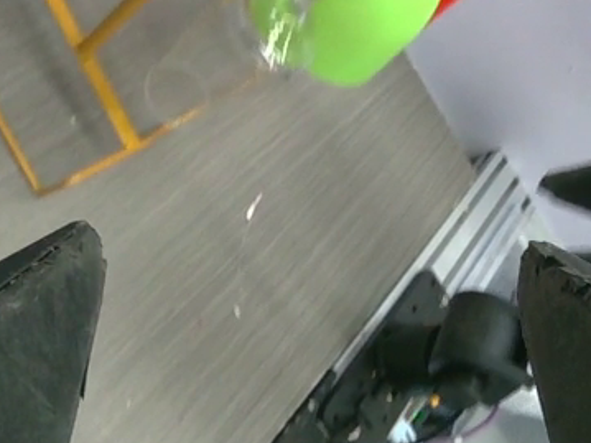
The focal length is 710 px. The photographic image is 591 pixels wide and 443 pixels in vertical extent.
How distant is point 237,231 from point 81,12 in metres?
0.211

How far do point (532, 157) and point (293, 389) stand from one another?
1.381 feet

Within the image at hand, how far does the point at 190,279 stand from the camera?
55.9 centimetres

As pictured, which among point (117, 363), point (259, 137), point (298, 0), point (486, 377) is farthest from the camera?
point (259, 137)

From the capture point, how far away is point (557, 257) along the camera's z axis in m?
0.127

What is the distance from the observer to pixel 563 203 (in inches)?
16.60

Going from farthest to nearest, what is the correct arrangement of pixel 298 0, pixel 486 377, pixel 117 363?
pixel 486 377 > pixel 117 363 > pixel 298 0

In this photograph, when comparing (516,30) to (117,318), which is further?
(516,30)

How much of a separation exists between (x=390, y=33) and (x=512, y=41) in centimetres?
41.7

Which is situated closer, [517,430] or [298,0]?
[298,0]

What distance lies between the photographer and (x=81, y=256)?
135mm

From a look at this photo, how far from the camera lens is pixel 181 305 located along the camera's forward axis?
1.809ft

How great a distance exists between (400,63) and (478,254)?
0.227 meters

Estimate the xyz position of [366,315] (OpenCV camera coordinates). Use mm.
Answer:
(66, 86, 668)

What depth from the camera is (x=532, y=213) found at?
86.9 cm

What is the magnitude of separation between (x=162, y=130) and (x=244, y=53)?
0.199 m

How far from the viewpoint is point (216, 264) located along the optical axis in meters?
0.575

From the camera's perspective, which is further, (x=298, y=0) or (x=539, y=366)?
(x=298, y=0)

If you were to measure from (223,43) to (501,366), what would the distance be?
1.074 feet

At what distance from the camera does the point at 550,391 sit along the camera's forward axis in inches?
5.04

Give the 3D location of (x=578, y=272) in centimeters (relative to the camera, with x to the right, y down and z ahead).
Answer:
(4.7, 0.8, 11.7)

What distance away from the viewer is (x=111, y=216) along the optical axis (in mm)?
526

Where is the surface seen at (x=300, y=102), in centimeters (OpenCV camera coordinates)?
(0.5, -11.2, 66.2)
